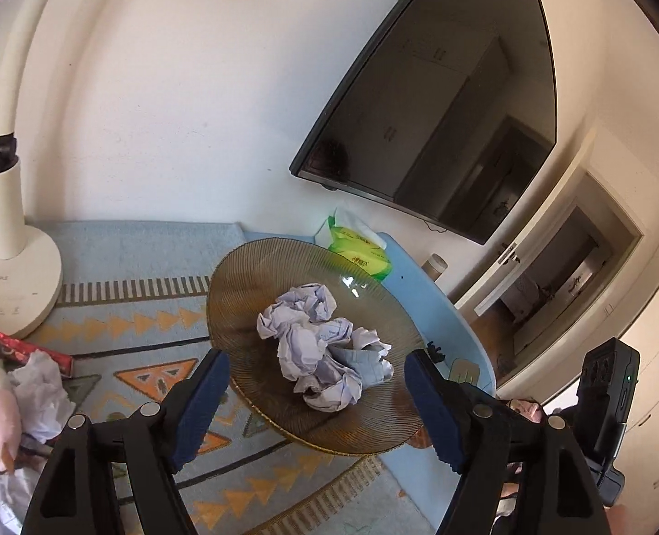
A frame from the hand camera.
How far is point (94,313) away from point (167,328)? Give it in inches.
3.2 in

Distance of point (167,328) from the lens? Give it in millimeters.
248 mm

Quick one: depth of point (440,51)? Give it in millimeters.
249 mm

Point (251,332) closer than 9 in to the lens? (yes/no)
no

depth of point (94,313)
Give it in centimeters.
20.2 cm

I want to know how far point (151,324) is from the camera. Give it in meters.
0.238 m

